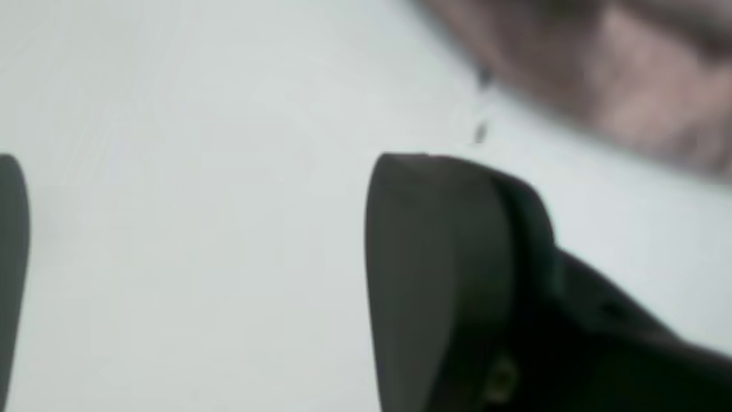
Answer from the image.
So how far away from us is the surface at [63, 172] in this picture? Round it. approximately 7 inches
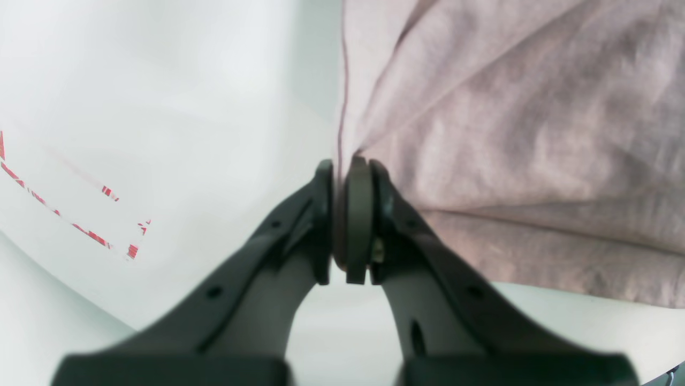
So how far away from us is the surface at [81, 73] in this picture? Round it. approximately 7 inches
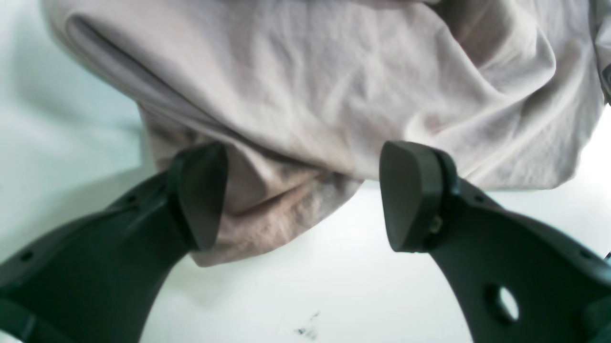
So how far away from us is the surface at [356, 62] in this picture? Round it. approximately 5 inches
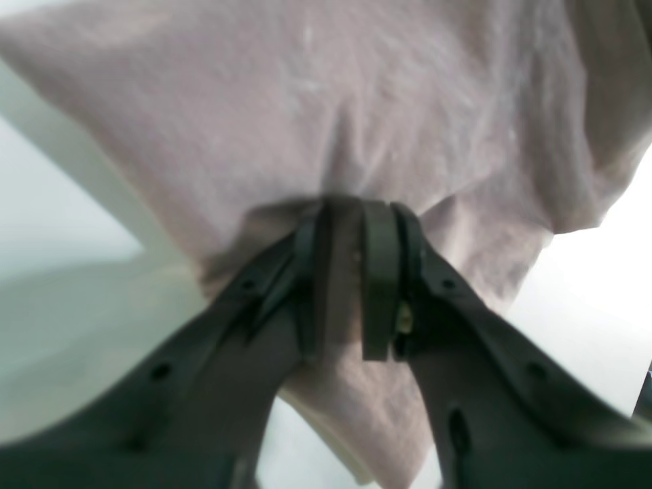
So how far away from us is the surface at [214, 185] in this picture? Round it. approximately 4 inches
